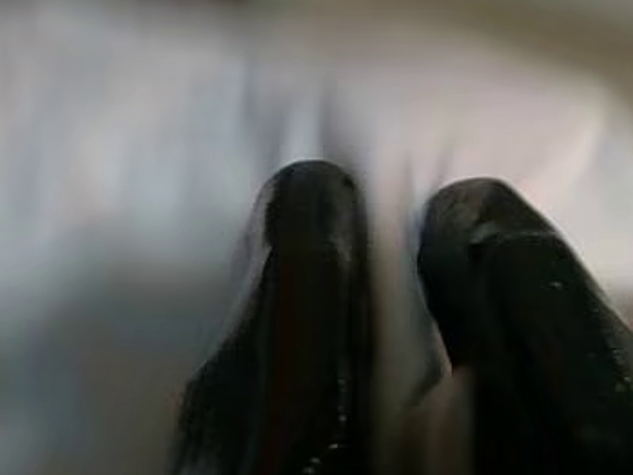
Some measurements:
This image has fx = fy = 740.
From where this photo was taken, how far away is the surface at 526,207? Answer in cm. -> 8.2 cm
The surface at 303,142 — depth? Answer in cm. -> 11.5 cm
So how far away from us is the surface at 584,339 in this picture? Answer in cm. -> 6.1 cm
